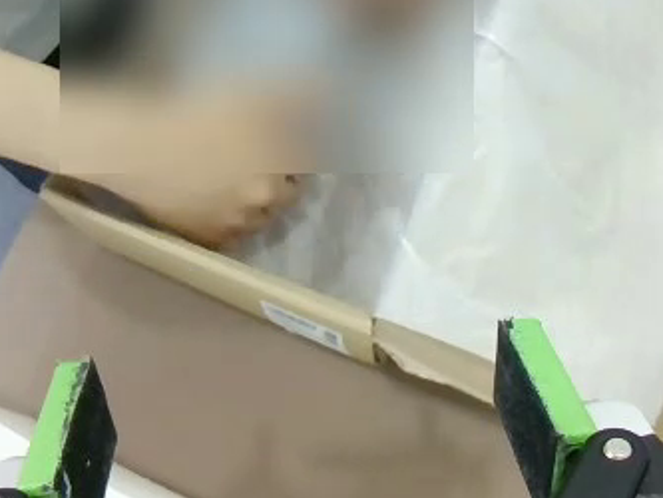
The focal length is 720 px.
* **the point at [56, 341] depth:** 0.50 m
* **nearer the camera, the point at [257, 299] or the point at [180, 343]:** The point at [257, 299]
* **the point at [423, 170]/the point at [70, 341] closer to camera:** The point at [423, 170]
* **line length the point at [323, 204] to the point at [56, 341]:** 0.22 m
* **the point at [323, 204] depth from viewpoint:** 0.45 m
